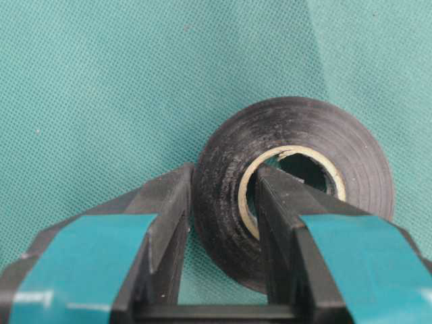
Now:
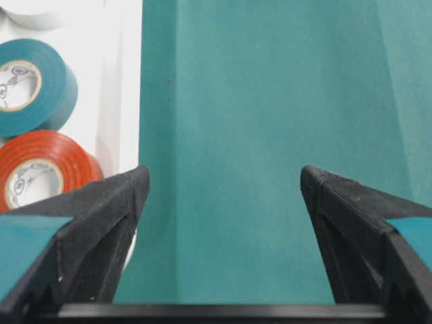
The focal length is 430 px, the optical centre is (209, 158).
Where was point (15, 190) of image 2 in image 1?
out of view
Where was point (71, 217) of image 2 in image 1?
on the gripper
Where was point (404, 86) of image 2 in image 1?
out of view
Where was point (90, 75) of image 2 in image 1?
out of view
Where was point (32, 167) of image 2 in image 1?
out of view
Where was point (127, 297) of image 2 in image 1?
out of view
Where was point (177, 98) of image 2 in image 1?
out of view
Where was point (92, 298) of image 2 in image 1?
on the gripper
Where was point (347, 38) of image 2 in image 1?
out of view
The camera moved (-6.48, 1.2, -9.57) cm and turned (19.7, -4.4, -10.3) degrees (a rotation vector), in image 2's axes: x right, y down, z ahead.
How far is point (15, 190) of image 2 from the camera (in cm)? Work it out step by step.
Match in image 1: out of view, so can't triangulate
Depth by eye ≈ 26.7 cm
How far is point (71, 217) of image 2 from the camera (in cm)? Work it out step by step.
Match in image 1: it moves with the camera, so can't triangulate
Depth by eye ≈ 10.7 cm
